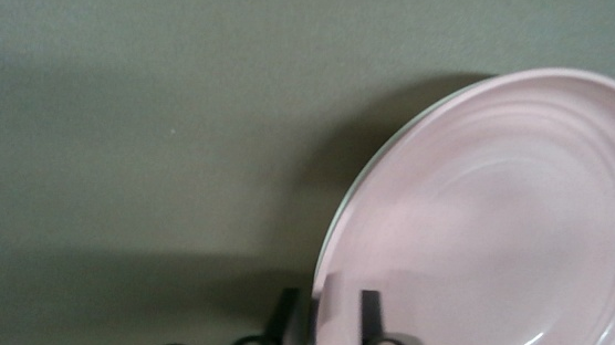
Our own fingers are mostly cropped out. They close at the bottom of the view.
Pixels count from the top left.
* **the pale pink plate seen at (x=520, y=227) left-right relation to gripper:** Right.
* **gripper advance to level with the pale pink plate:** 0.031 m.
